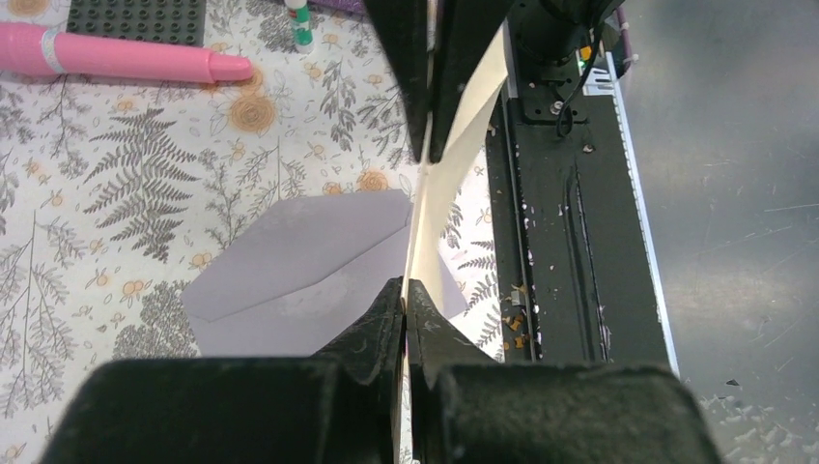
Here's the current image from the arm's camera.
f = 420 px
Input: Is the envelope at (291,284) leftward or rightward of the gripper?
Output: left
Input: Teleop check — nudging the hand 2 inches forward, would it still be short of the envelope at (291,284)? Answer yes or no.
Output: yes
